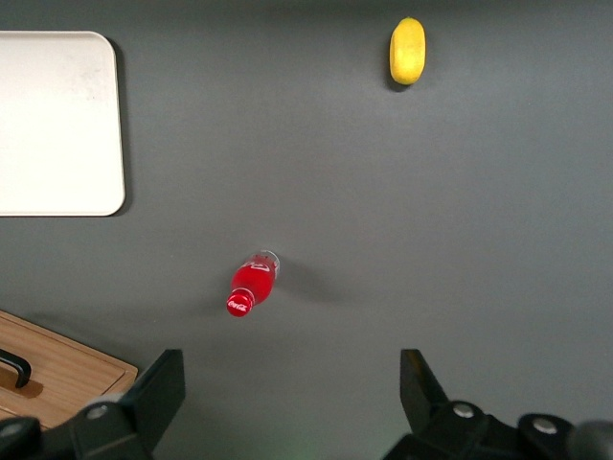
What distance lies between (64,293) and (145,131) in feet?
0.97

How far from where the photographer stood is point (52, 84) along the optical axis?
1.827 ft

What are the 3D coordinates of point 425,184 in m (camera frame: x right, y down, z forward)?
(0.180, -0.072, 0.577)

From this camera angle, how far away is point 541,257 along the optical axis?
0.59 m

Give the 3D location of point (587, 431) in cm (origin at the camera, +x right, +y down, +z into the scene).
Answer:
(6.9, 5.0, 9.1)

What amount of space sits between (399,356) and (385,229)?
0.22 metres

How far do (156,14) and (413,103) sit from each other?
40.6 centimetres

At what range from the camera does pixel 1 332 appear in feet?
1.89

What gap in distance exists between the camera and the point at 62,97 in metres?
0.56

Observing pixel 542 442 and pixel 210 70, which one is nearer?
pixel 542 442

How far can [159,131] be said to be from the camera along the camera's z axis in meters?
0.57

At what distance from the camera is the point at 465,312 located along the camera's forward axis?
1.989 ft

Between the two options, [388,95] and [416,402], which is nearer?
[416,402]

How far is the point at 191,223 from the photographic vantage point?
0.59 metres

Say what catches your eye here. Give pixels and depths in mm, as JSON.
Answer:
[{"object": "cabinet", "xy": [67, 379], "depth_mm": 553}]

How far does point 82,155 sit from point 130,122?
9.4 centimetres

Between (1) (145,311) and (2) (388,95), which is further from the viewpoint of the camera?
(1) (145,311)

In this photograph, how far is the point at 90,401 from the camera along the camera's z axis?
1.775 feet
